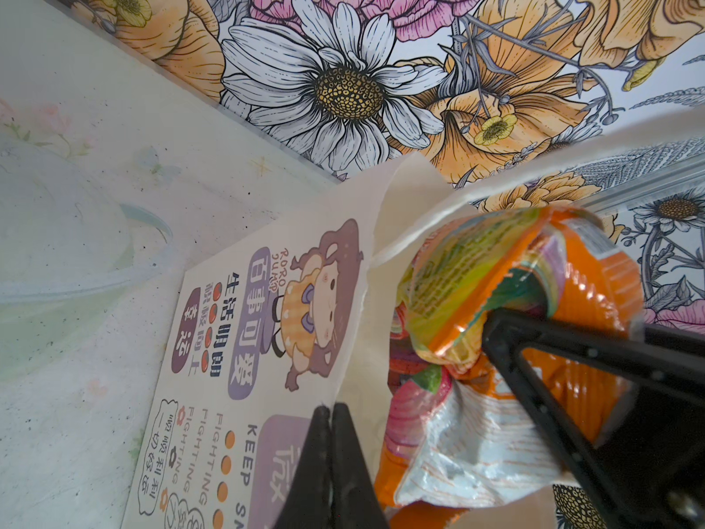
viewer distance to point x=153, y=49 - 14.3 inches
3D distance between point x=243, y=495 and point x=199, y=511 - 1.9 inches
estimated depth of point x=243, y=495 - 5.2 inches
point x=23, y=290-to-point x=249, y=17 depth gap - 4.7 inches
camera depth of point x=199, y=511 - 6.2 inches
